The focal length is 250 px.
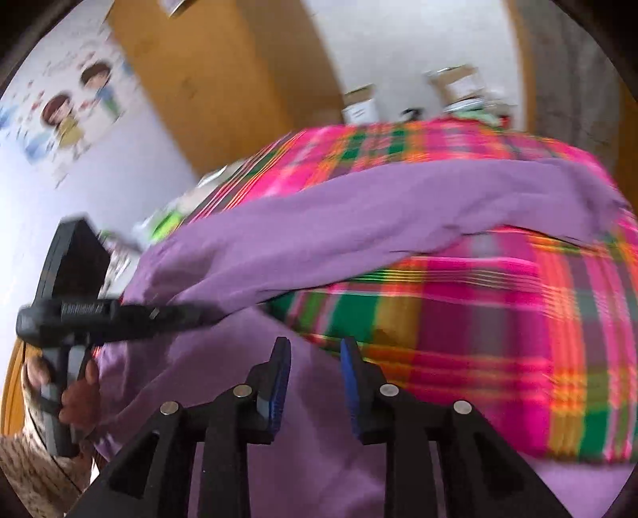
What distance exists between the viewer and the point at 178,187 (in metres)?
1.214

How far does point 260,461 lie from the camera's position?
0.382ft

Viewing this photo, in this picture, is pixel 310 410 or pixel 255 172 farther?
pixel 255 172

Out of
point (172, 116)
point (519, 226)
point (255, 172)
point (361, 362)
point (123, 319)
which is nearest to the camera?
point (361, 362)

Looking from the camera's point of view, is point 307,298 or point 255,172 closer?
point 307,298

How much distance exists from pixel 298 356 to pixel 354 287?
7.0cm

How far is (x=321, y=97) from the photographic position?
2.965ft

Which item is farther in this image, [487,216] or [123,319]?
[487,216]

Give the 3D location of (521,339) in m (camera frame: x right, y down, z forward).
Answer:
(0.135, 0.040, 0.115)

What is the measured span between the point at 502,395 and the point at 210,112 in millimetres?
1234

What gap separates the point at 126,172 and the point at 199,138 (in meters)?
0.449

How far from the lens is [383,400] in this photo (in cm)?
7.3

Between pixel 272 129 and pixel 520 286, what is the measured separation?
971mm

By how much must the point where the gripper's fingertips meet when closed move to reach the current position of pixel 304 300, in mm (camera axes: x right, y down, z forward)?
(-11, -19, 69)

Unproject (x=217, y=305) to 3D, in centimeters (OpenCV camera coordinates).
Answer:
(-8.7, 2.3, 20.1)

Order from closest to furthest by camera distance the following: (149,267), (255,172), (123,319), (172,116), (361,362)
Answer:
(361,362) < (123,319) < (149,267) < (255,172) < (172,116)

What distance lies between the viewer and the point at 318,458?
0.364 feet

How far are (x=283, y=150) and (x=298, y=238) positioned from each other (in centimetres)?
35.9

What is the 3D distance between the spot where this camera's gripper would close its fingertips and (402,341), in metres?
0.058

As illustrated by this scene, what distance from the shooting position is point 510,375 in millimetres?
105

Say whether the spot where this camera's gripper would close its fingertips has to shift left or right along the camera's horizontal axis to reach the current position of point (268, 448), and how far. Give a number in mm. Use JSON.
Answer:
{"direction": "left", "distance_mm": 31}

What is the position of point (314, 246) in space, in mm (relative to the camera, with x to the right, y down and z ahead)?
(-2, -27, 203)

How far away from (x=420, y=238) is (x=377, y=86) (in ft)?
4.042

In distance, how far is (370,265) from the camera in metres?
0.192

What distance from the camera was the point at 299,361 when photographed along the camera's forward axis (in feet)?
0.499

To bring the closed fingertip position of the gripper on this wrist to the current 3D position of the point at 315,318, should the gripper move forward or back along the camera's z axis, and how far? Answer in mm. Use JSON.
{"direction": "forward", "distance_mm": 55}

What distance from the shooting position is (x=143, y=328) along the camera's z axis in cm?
14.3
